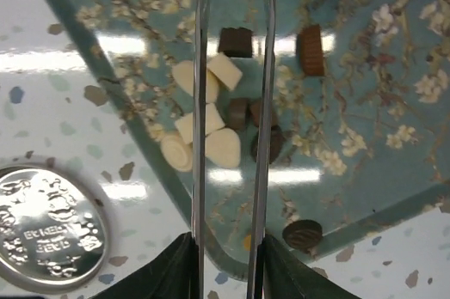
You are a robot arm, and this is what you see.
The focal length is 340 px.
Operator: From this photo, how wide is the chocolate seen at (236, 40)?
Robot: 0.023 m
